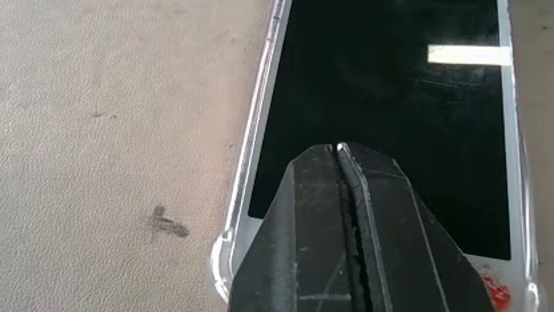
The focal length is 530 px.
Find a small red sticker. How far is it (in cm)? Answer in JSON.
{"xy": [504, 296], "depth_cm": 10.1}
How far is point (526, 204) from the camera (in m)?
0.113
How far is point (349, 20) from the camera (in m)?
0.134
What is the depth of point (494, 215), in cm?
11.0
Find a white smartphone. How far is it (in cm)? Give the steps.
Location: (388, 50)
Opposite edges: (255, 84), (519, 131)
Size in pixels = √((519 - 255)² + (131 - 84)²) = 268 px
Physical size ≈ 6.2 cm
Distance from the camera = focal length · physical size / size in pixels = 530 · 6.2 / 268 = 12.3 cm
